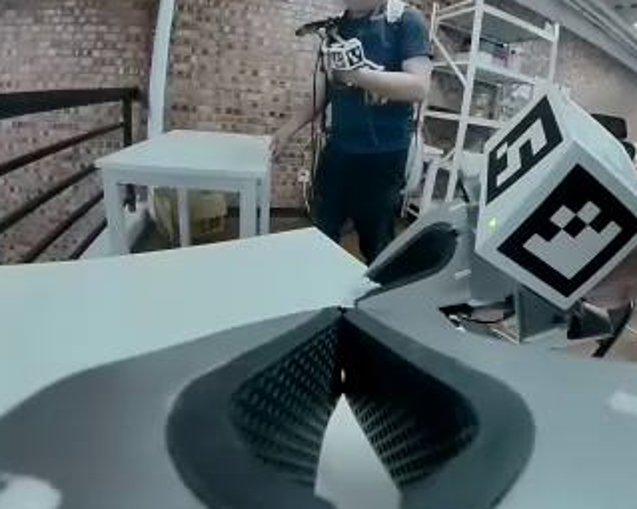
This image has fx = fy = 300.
In this picture, how far from the camera is the surface at (100,230) (m)? 1.63 m
Where along the depth axis is the surface at (476,30), counting from the camera (m)? 1.54 m
What depth does the camera see the surface at (290,282) at (m)? 0.47 m
Please give distance of the surface at (380,432) from the surface at (290,282). [m] 0.37 m
